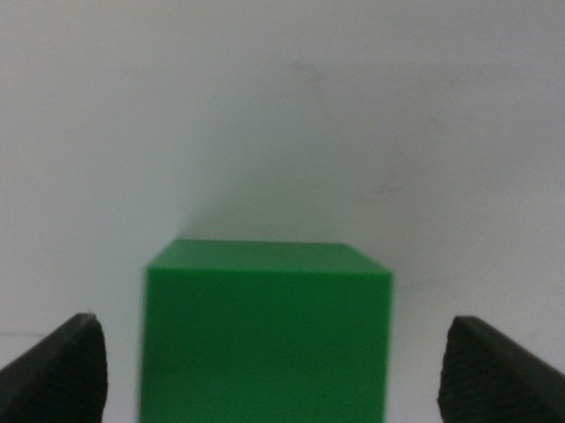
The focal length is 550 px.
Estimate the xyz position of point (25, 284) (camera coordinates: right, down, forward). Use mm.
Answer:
(-73, 21, 153)

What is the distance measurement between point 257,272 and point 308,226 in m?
0.052

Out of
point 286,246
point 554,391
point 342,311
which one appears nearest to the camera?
point 554,391

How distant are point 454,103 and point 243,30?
0.210 feet

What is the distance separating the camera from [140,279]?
0.511 feet

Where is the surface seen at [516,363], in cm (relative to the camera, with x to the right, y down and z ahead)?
(4.0, 2.6, 9.9)

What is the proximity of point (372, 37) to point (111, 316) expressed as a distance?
109 millimetres

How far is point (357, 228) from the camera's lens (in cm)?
16.1

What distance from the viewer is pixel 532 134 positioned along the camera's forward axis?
0.546 feet

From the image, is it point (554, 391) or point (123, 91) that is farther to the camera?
point (123, 91)

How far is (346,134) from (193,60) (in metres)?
0.048

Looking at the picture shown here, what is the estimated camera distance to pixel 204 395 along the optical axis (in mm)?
108

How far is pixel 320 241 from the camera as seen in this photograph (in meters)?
0.160

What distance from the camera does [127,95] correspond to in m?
0.155

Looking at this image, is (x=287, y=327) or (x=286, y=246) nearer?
(x=287, y=327)

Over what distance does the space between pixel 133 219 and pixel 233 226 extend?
2.8 centimetres

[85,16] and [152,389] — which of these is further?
[85,16]

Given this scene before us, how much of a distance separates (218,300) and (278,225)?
0.175 ft

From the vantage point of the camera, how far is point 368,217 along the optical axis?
0.529ft

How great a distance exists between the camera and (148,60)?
0.156 metres

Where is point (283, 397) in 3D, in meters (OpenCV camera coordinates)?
(0.000, 0.037, 0.110)

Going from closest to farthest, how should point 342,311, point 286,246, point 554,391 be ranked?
1. point 554,391
2. point 342,311
3. point 286,246

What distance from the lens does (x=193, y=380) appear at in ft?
0.354
